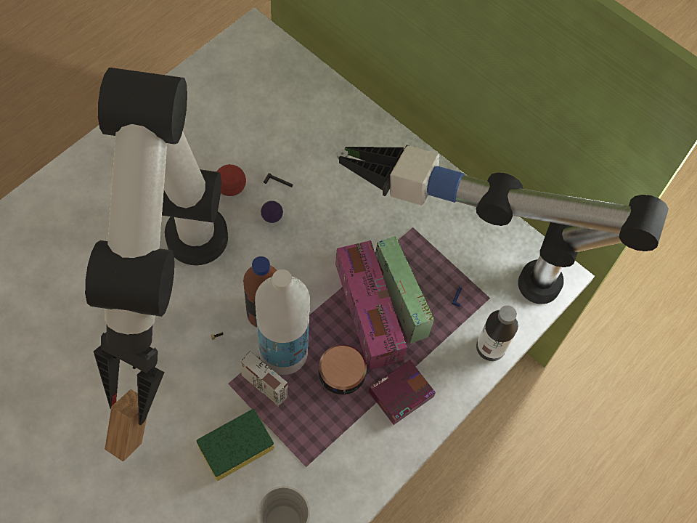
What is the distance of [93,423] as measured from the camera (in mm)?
1679

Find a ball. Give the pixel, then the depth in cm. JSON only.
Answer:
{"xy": [271, 211], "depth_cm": 184.0}

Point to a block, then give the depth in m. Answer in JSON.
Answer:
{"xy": [124, 427], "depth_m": 1.431}

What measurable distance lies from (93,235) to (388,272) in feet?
1.866

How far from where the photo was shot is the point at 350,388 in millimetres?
1697

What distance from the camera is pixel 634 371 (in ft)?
7.966

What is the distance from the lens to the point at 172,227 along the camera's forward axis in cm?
181.9

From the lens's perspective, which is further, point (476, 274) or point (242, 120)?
point (242, 120)

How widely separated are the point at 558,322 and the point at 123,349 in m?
1.186

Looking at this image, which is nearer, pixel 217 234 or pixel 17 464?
pixel 17 464

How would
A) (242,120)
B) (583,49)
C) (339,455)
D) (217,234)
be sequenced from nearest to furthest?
(583,49), (339,455), (217,234), (242,120)

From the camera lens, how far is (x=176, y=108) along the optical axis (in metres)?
1.266

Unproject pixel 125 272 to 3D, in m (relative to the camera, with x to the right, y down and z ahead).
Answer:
(-0.290, 0.015, 1.253)

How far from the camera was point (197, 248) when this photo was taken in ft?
5.913

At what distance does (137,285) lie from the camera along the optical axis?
125.3 centimetres

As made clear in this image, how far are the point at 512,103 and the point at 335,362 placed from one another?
1.894 feet

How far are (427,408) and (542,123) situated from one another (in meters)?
0.558

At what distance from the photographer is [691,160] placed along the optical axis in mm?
2723

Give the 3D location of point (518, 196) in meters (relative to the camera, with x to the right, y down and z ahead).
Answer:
(0.284, -0.108, 1.612)
